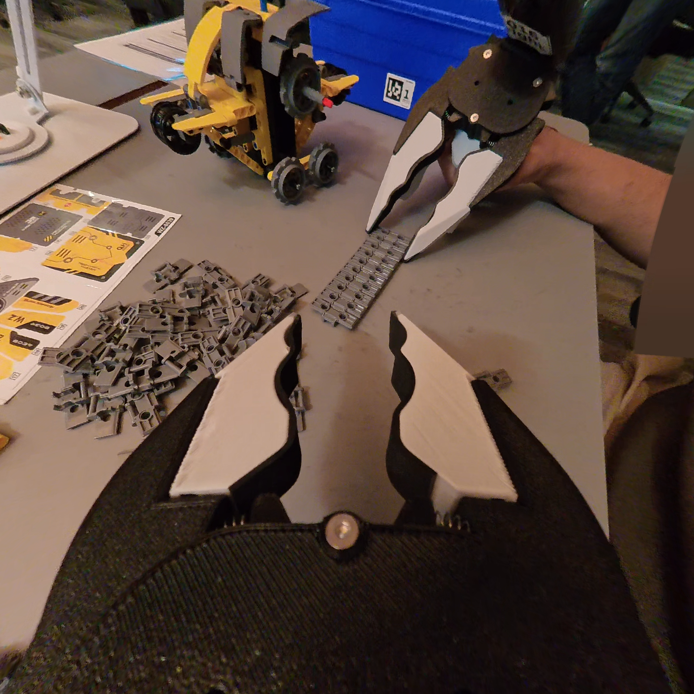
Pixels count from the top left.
Can you estimate how far pixel 108,398 is from the grey table located at 488,300, in millimeters? Leave out the unit.
=> 285
whats closer to the camera pixel 108,398 or the blue bin located at 394,48
=> pixel 108,398
Which has the larger depth value, the grey table located at 488,300 or pixel 19,369?
=> grey table located at 488,300
In this picture, how far from the camera is pixel 10,615, in millimeters? Leave out the unit.
=> 126
Work out how far pixel 92,482 is from the camera's viewpoint. (in millimeters) Leave out the unit.
=> 155
Out of pixel 140,271 and pixel 536,249, which is closer in?
=> pixel 140,271
Work out how far pixel 654,513 is from the camera's viewpoint. (in millimeters) Leave out the unit.
=> 176
